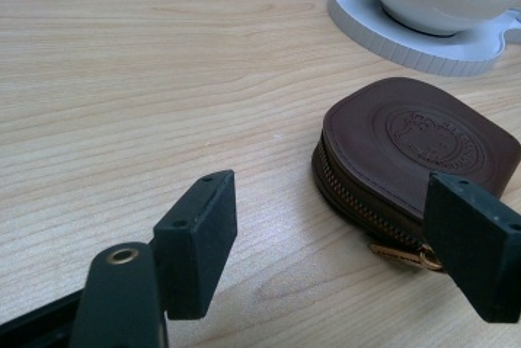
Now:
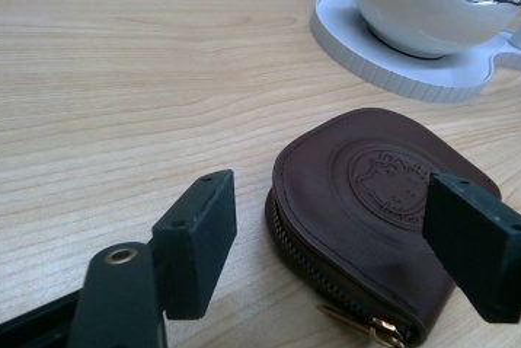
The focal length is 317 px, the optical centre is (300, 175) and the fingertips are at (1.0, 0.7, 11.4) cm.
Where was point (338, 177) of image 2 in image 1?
[379, 132]
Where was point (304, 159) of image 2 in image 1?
[347, 118]
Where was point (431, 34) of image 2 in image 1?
[444, 11]
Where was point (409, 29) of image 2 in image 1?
[424, 8]
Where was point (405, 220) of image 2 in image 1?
[441, 166]
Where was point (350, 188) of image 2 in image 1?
[390, 141]
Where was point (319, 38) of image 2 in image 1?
[338, 21]
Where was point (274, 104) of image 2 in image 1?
[305, 80]
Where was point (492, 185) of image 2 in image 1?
[515, 144]
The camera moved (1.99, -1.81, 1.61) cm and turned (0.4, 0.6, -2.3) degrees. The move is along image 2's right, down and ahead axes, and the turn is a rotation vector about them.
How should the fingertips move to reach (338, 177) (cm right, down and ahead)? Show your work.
In image 1: (379, 132)
Lens distortion: small
Corrected for the turn = (379, 132) rotated by (-0.4, -0.6, 2.3) degrees = (377, 137)
Disparity in y = 137 - 177 = -40 px
Pixels from centre = 137 - 175 = -38 px
Depth = (focal length * move down - pixels from centre * move ahead) / disparity = (317 * (-1.81) - (-38) * 1.61) / (-40) = (-573.77 - (-61.18)) / (-40) = -512.59 / (-40) = 12.8 cm
Right of the camera = (x - centre x) * depth / focal length = (338 - 300) * 12.8 / 317 = 1.5 cm
Down from the camera = (y - centre y) * depth / focal length = (177 - 175) * 12.8 / 317 = 0.1 cm
Offset = (right, down, depth) - fingertips = (1.5, 0.1, 12.8) - (1.0, 0.7, 11.4) = (0.5, -0.6, 1.4) cm
Between the fingers? no
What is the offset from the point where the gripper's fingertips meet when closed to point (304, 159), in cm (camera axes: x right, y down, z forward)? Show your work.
In image 1: (347, 118)
Lens distortion: small
Corrected for the turn = (347, 118) rotated by (-0.4, -0.6, 2.3) degrees = (346, 122)
Disparity in x = 346 - 304 = 42 px
Pixels from centre = 346 - 300 = 46 px
Depth = (focal length * move right - pixels from centre * move ahead) / disparity = (317 * 1.99 - 46 * 1.61) / 42 = (630.83 - 74.06) / 42 = 556.77 / 42 = 13.3 cm
Right of the camera = (x - centre x) * depth / focal length = (304 - 300) * 13.3 / 317 = 0.2 cm
Down from the camera = (y - centre y) * depth / focal length = (159 - 175) * 13.3 / 317 = -0.7 cm
Offset = (right, down, depth) - fingertips = (0.2, -0.7, 13.3) - (1.0, 0.7, 11.4) = (-0.8, -1.4, 1.9) cm
Between the fingers? no
